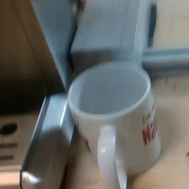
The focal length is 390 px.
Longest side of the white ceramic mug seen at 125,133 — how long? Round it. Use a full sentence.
The span of the white ceramic mug seen at 125,133 along its longest direction is 12 cm.
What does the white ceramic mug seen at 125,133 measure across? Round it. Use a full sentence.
The estimated width of the white ceramic mug seen at 125,133 is 7 cm.
